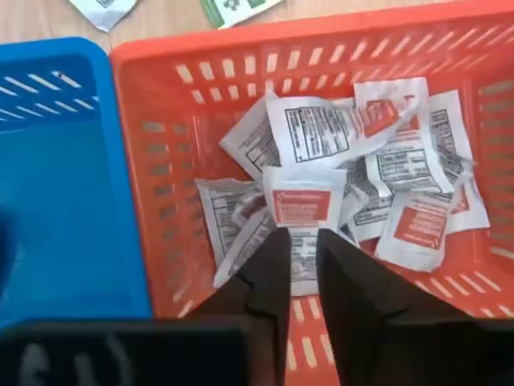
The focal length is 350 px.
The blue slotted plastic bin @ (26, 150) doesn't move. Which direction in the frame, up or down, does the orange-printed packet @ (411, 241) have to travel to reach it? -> up
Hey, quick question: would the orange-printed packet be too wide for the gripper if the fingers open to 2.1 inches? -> nope
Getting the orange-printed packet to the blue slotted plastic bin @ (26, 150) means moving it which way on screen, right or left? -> left
